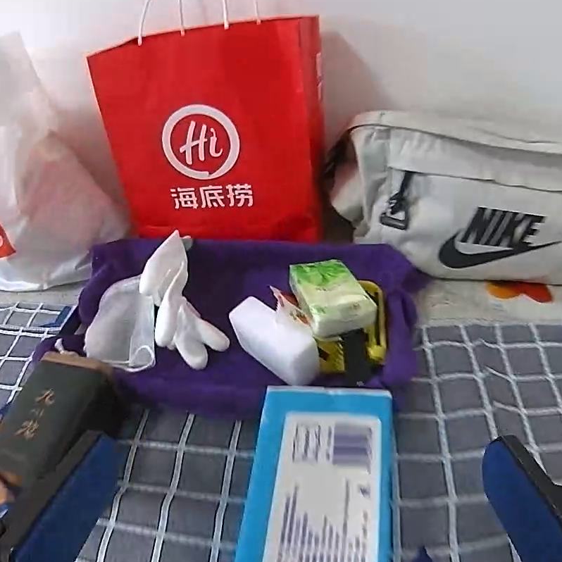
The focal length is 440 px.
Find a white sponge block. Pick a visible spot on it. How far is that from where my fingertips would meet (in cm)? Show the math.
Where the fingertips would meet: pixel (304, 432), depth ≈ 12.9 cm
White sponge block: pixel (275, 337), depth ≈ 35.3 cm
Ahead = object depth − fingertip depth = 35.3 − 12.9 = 22.4 cm
Right of the fingertips ≈ -2.2 cm
Down from the fingertips ≈ -1.6 cm
Distance = √(ahead² + right² + down²) = √(22.4² + (-2.2)² + (-1.6)²) = 22.6 cm
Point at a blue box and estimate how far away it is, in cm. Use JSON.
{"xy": [321, 503], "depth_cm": 24.1}
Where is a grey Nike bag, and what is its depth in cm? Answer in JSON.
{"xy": [483, 200], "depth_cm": 40.9}
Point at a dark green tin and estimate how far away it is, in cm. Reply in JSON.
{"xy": [46, 425], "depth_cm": 28.1}
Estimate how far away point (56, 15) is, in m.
0.41
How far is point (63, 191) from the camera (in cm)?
43.6
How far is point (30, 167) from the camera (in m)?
0.39
